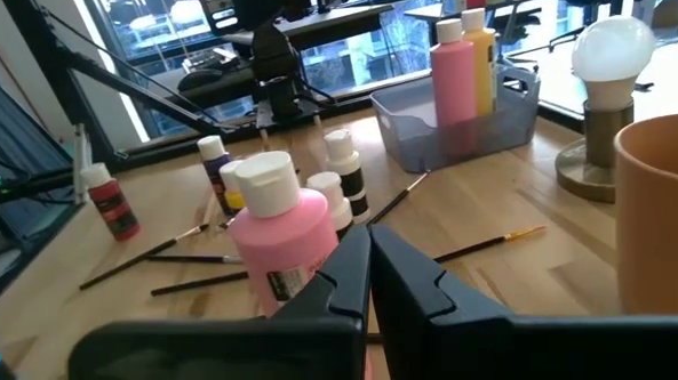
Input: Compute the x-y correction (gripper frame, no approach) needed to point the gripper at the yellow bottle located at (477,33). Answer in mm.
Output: 155 to the right / 61 up
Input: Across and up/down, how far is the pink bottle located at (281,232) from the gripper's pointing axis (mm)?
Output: 37 to the left / 27 down
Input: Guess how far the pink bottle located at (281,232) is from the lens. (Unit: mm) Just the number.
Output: 168
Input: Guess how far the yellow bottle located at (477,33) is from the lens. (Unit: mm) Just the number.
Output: 450
